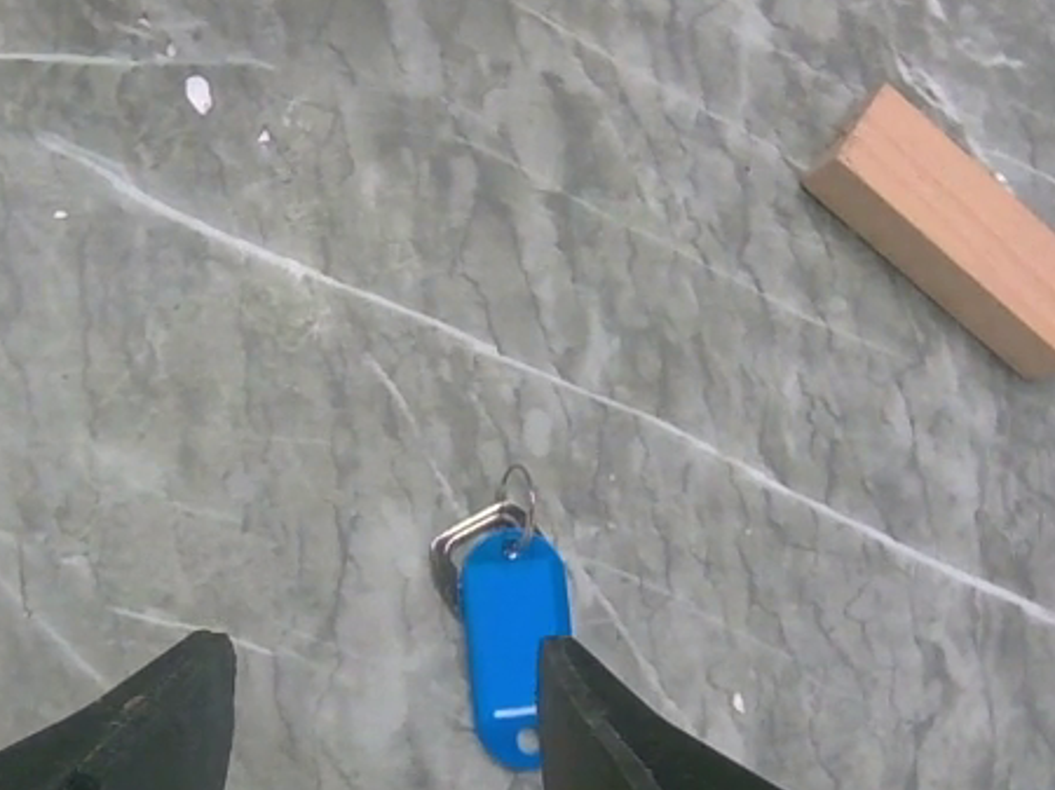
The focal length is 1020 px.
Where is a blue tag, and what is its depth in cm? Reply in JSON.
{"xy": [512, 570], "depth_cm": 20.6}
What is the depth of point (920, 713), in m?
0.233
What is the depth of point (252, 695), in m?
0.200
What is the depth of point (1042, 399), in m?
0.248
